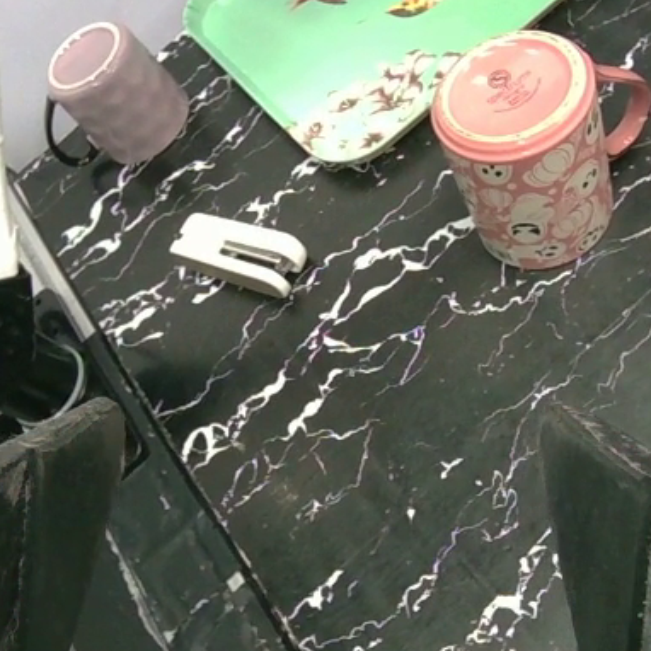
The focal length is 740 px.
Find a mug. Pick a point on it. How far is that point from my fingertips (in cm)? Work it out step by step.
Where the fingertips would meet: at (326, 417), depth: about 14.9 cm
Mug: at (527, 142), depth: about 36.4 cm
Forward = object depth - fingertip depth = 36.4 - 14.9 = 21.5 cm
Right of the fingertips: about 8.7 cm
Down from the fingertips: about -11.0 cm
Total distance = sqrt(forward^2 + right^2 + down^2) = sqrt(21.5^2 + 8.7^2 + (-11.0)^2) = 25.7 cm
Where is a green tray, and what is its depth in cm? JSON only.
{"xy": [336, 48], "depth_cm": 60.9}
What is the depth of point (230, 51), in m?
0.66
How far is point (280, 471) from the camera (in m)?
0.47
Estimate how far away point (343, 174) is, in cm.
55.5
